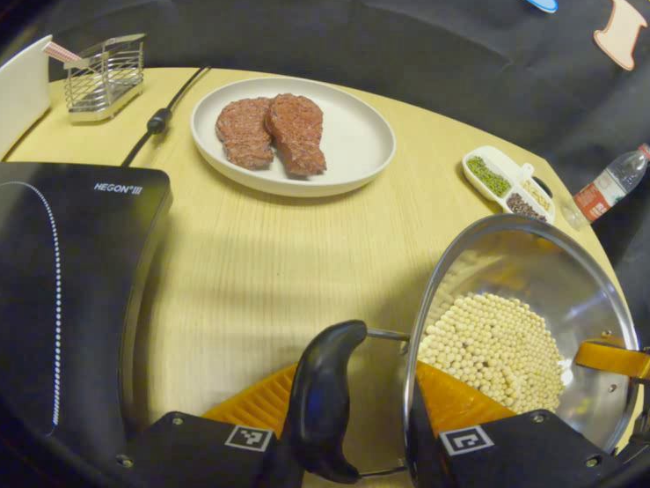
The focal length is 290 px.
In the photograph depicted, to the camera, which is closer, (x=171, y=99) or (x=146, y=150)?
(x=146, y=150)

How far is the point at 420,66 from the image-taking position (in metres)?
0.390

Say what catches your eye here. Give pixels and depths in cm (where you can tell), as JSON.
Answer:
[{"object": "pot", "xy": [554, 321], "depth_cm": 20.4}, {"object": "cooktop", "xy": [54, 279]}, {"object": "black loop handle", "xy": [324, 399], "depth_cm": 8.8}, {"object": "table", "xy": [255, 262], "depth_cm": 19.3}]

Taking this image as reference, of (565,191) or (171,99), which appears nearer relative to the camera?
(171,99)

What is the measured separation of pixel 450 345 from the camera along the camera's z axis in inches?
7.20

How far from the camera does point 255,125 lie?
0.261 metres

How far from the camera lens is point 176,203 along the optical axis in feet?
0.665

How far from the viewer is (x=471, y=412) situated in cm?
7.6

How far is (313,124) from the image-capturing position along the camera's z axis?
0.280 metres

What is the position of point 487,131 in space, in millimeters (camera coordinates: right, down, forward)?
(365, -292, 516)

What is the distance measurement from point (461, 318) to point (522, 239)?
3.56 inches

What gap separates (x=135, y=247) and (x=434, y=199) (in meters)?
0.282

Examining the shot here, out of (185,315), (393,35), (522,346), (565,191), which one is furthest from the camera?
(565,191)

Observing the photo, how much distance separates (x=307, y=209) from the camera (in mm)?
233

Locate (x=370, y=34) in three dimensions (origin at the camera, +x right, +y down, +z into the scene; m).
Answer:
(0.061, -0.393, 0.339)

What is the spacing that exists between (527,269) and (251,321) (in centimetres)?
23.1

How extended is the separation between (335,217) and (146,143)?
217 millimetres

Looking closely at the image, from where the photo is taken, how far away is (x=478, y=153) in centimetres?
36.3
